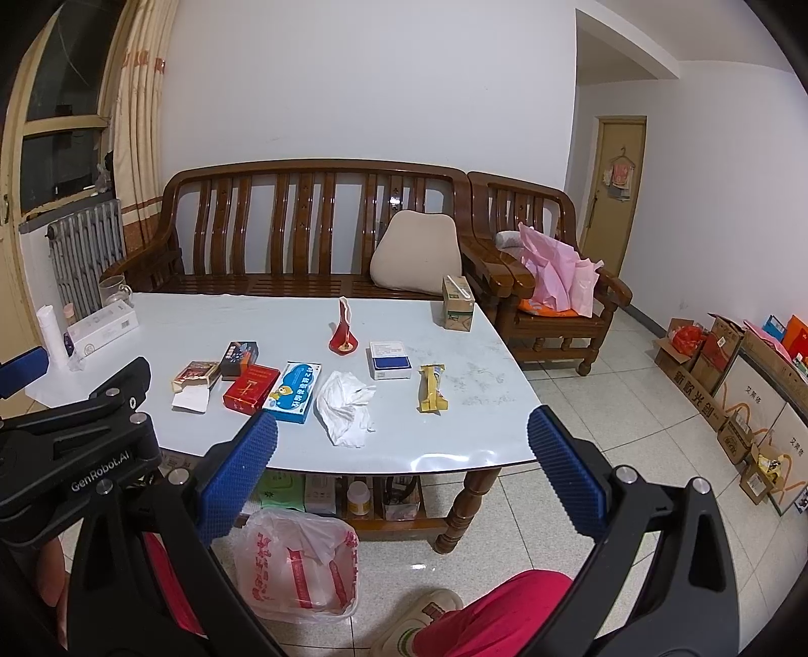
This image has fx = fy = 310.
Along the camera's viewing axis, the red box seen at (x=251, y=388) is 40.6 cm out.
